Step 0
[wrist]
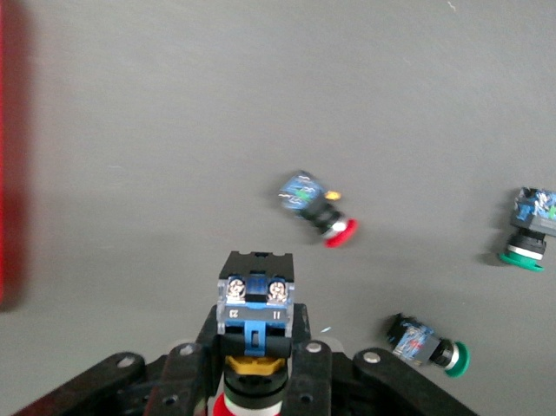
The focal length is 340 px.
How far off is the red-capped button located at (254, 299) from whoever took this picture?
0.121 m.
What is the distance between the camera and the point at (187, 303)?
0.367 m.
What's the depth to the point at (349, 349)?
0.381 m.
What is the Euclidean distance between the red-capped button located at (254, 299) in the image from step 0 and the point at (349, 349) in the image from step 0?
0.301 m.
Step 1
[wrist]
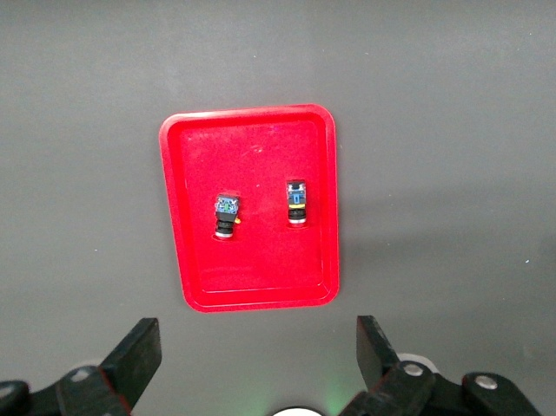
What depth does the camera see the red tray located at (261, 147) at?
0.535 m.
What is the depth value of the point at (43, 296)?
0.597 m.
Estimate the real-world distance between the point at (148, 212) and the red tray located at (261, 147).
0.216 m.
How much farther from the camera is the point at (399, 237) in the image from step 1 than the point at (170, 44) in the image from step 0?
0.271 m.
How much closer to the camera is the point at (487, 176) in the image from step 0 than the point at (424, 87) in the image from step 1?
0.181 m.
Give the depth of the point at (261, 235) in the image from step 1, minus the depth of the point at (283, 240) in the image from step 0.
0.222 m.
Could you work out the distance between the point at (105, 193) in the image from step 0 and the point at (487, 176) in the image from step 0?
0.385 m.
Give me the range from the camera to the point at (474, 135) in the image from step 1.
0.535 m.
